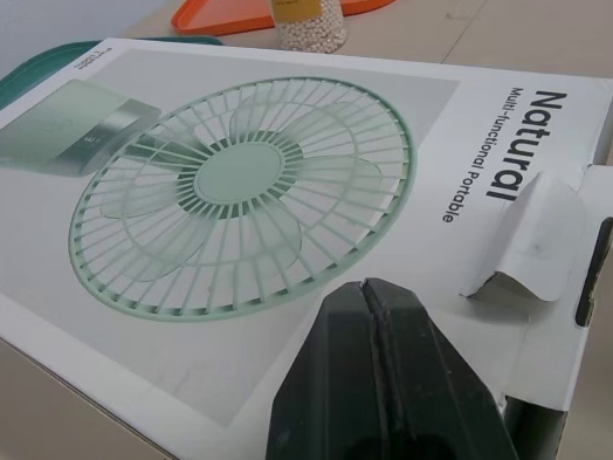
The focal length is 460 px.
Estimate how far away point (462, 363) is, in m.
0.069
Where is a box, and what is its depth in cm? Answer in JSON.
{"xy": [173, 198], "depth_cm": 14.1}
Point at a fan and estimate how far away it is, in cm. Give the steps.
Pixel: (260, 189)
Opposite edges: (74, 265), (410, 134)
Size in pixels = √((410 - 74)² + (265 - 134)²) = 361 px
Real size ≈ 10.6 cm
Distance = focal length · real size / size in pixels = 460 · 10.6 / 361 = 13.5 cm
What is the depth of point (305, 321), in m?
0.104
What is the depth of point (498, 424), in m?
0.061
